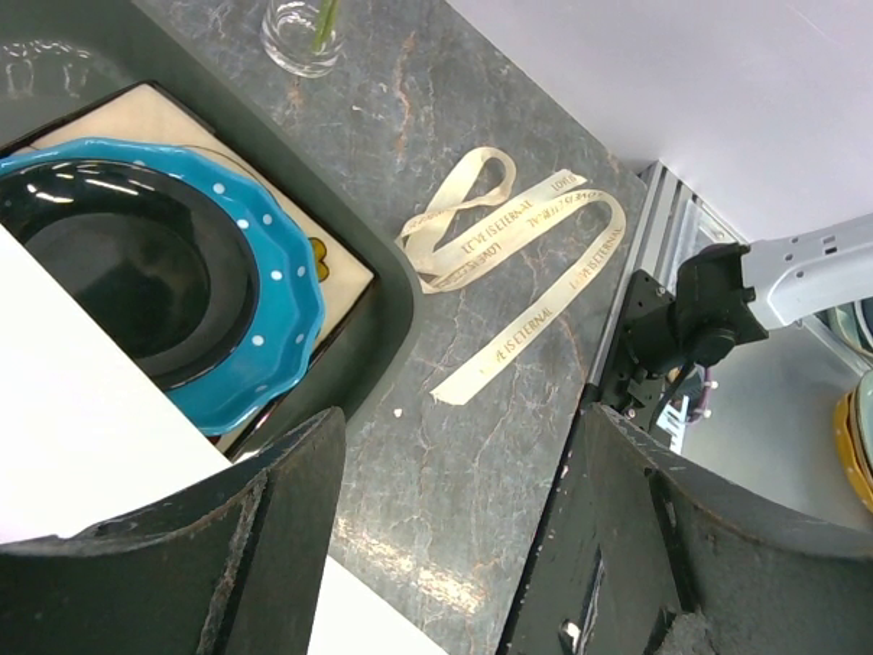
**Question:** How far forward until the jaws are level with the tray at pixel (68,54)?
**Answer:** 32.6cm

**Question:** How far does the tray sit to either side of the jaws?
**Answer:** left 27.7cm

